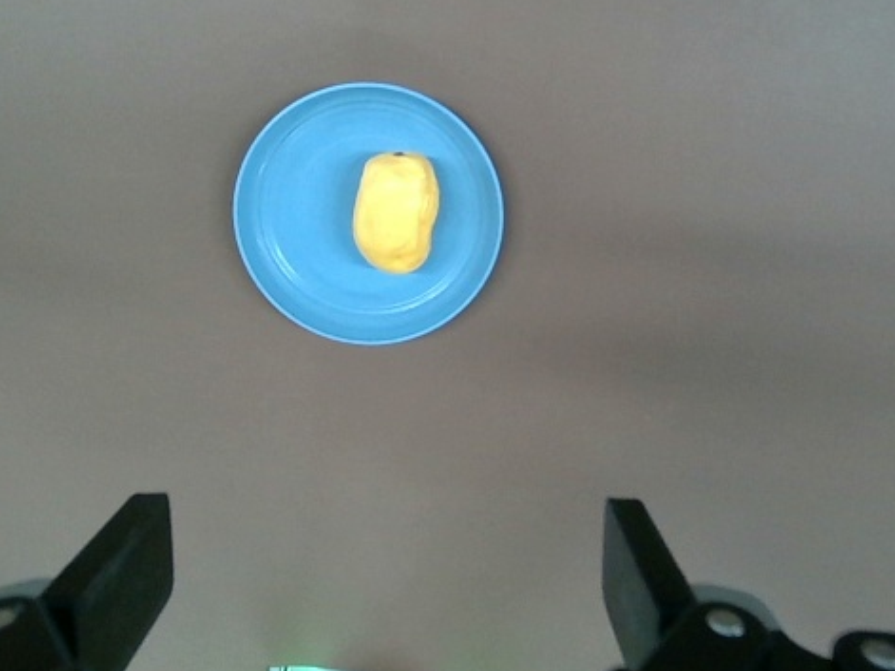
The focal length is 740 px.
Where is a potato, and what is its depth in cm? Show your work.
Location: (398, 187)
Edges: (384, 271), (407, 152)
Apparent span = sqrt((407 - 384)^2 + (271 - 152)^2) = 121 px
Real span: about 8.9 cm
Depth = focal length * real span / apparent span = 740 * 8.9 / 121 = 54.4 cm
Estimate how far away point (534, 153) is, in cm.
56.0
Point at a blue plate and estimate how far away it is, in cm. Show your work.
Location: (301, 172)
Edges: (234, 213), (502, 213)
Apparent span = 502 - 234 = 268 px
Real span: about 20.3 cm
Depth = focal length * real span / apparent span = 740 * 20.3 / 268 = 56.1 cm
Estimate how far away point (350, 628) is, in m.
0.678
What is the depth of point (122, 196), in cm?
56.8
